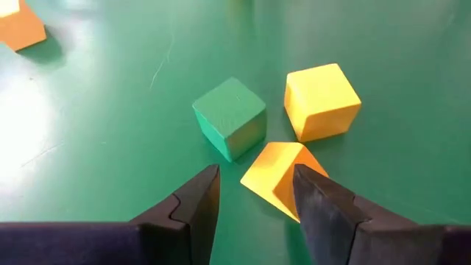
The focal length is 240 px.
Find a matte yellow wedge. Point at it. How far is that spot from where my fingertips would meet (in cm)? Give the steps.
Where the fingertips would meet: pixel (259, 176), depth ~ 11.0 cm
Matte yellow wedge: pixel (280, 177), depth ~ 11.3 cm
Forward = object depth - fingertip depth = 11.3 - 11.0 = 0.3 cm
Right of the fingertips ~ 1.0 cm
Down from the fingertips ~ 0.1 cm
Total distance = sqrt(forward**2 + right**2 + down**2) = sqrt(0.3**2 + 1.0**2 + 0.1**2) = 1.0 cm
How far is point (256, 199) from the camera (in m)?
0.13
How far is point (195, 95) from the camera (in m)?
0.17
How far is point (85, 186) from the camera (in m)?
0.14
